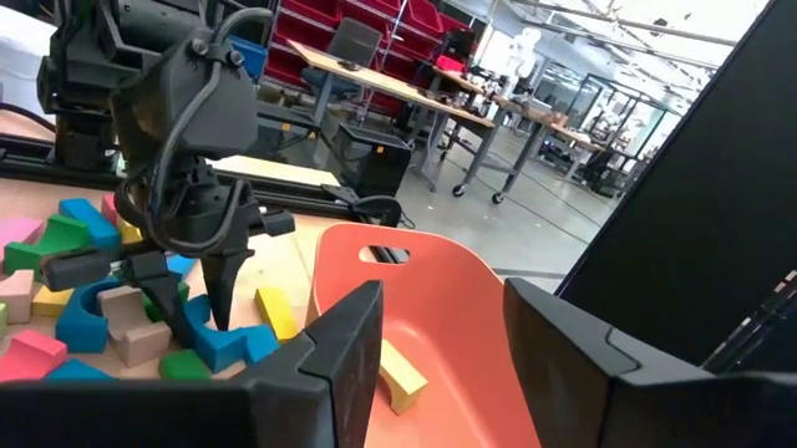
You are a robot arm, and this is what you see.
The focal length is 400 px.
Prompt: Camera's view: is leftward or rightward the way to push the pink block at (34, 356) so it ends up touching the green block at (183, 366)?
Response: Rightward

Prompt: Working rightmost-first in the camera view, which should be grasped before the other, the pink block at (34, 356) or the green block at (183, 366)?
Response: The green block

